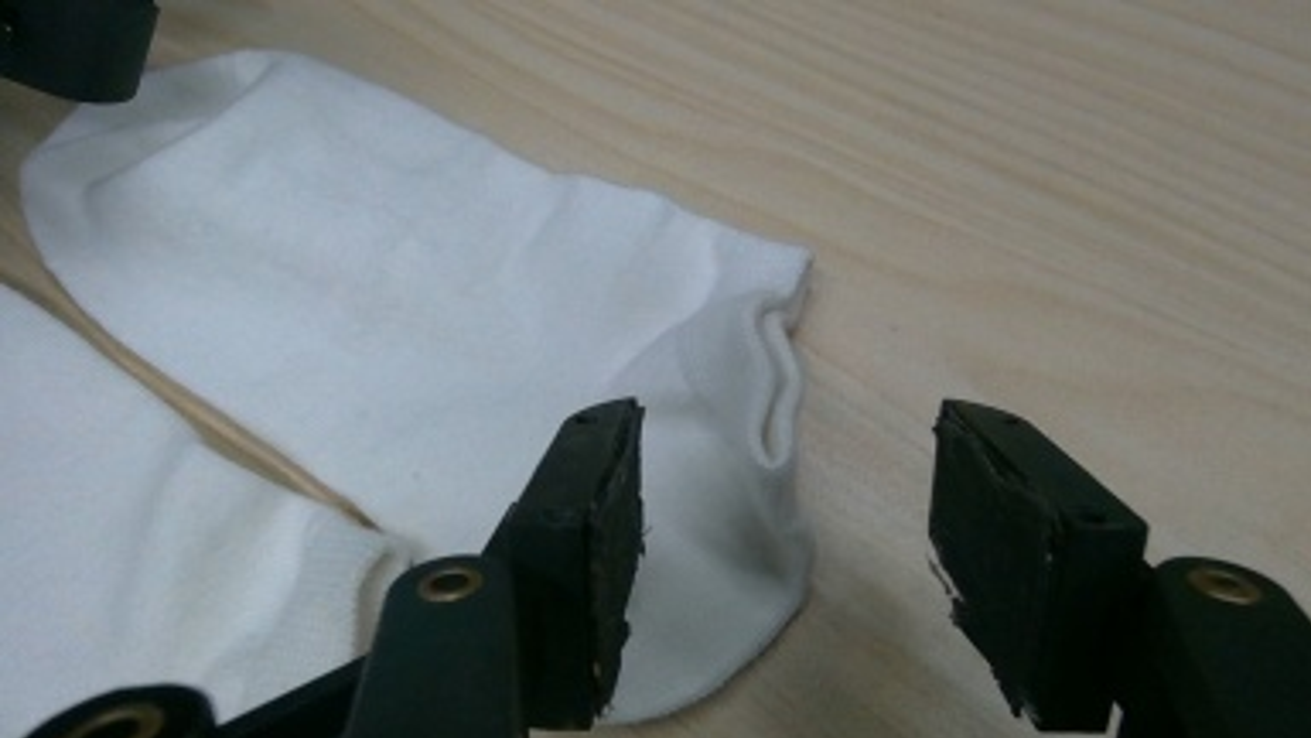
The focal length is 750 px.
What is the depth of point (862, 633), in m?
0.118
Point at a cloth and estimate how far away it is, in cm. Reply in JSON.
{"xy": [401, 292], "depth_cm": 15.0}
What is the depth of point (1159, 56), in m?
0.183
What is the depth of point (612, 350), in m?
0.143
